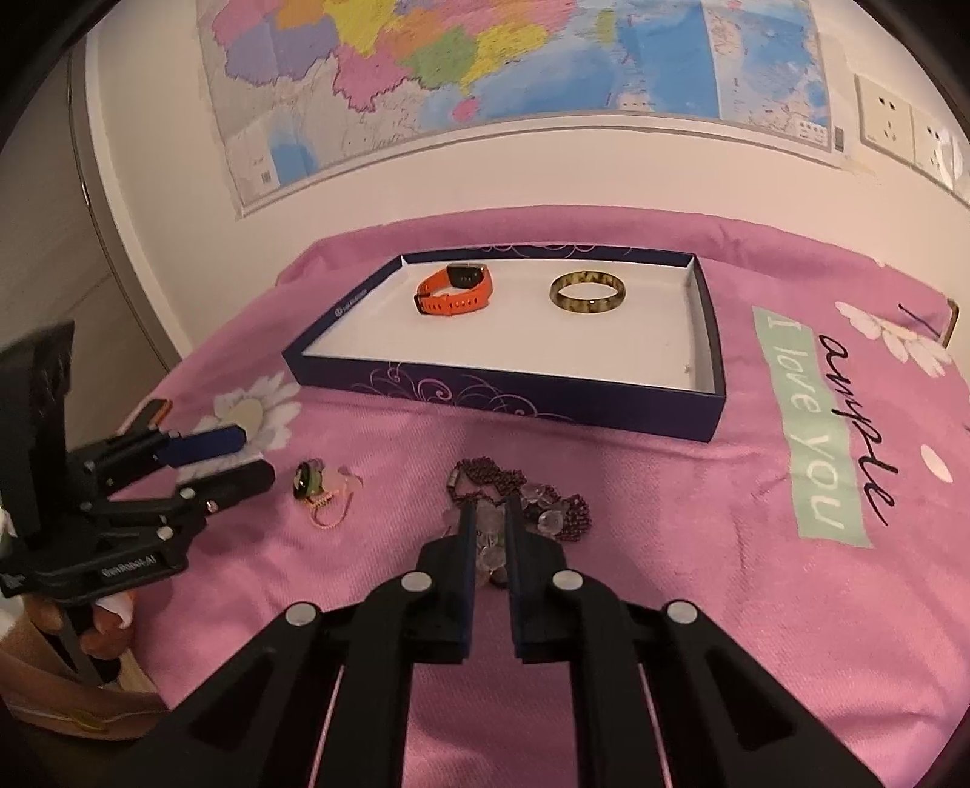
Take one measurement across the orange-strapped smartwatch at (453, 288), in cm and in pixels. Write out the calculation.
Actual size ≈ 6.6 cm
Edges: (414, 295), (492, 283)
Size in pixels = √((492 − 414)² + (295 − 283)²) = 79 px
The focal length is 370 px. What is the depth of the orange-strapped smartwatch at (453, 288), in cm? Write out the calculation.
Depth = focal length × actual size / size in pixels = 370 × 6.6 / 79 = 30.9 cm
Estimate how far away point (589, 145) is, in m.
0.307
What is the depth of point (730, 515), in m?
0.135
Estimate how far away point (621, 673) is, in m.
0.047
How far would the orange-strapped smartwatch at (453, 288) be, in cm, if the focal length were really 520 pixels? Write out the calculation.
Depth = focal length × actual size / size in pixels = 520 × 6.6 / 79 = 43.4 cm
